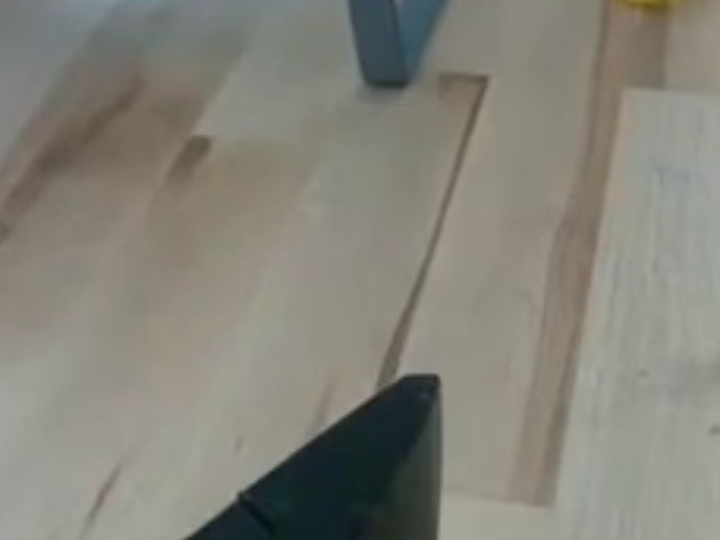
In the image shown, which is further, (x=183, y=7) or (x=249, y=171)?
(x=183, y=7)

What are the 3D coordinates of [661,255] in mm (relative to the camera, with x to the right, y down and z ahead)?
(81, -4, 264)

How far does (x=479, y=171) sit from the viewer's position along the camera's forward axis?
29.7 centimetres

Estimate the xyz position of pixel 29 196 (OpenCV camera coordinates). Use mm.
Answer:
(-95, -22, 314)

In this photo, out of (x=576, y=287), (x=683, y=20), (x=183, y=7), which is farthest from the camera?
(x=183, y=7)

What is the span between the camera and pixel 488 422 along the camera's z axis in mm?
236

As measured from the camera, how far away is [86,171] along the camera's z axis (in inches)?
12.53

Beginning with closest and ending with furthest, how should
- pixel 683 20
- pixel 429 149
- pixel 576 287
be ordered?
pixel 576 287
pixel 429 149
pixel 683 20

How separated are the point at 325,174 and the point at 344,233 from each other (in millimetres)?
27

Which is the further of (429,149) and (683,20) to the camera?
(683,20)

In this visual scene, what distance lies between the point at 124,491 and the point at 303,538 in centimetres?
17.6

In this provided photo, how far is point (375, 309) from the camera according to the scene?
0.265 meters

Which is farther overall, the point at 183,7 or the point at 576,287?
the point at 183,7

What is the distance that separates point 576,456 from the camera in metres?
0.226

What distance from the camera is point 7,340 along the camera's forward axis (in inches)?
10.80

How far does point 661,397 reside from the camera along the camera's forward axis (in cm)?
23.4

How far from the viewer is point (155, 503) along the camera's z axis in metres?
0.234

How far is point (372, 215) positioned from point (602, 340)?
77 mm

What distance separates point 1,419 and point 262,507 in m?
0.198

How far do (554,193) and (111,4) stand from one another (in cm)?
19.2

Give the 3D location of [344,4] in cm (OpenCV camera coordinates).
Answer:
(-0.5, -9.6, 36.9)

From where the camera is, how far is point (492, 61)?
0.334 metres

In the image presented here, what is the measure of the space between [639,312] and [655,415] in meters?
0.032
